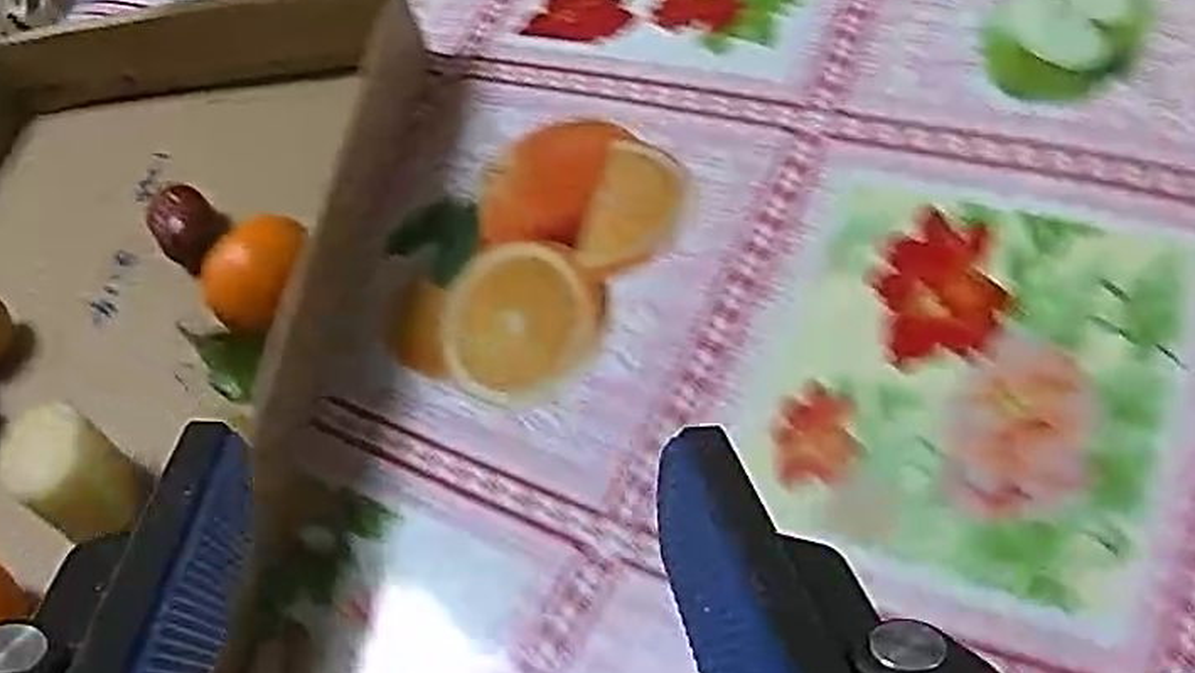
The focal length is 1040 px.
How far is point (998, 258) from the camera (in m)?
0.215
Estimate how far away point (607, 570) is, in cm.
20.9
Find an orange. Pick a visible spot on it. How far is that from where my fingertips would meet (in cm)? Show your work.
Where the fingertips would meet: pixel (452, 468), depth ≈ 12.9 cm
Orange: pixel (251, 257), depth ≈ 27.0 cm
Forward = object depth − fingertip depth = 27.0 − 12.9 = 14.1 cm
Right of the fingertips ≈ -5.2 cm
Down from the fingertips ≈ -1.7 cm
Total distance = √(forward² + right² + down²) = √(14.1² + (-5.2)² + (-1.7)²) = 15.1 cm
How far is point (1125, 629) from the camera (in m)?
0.152
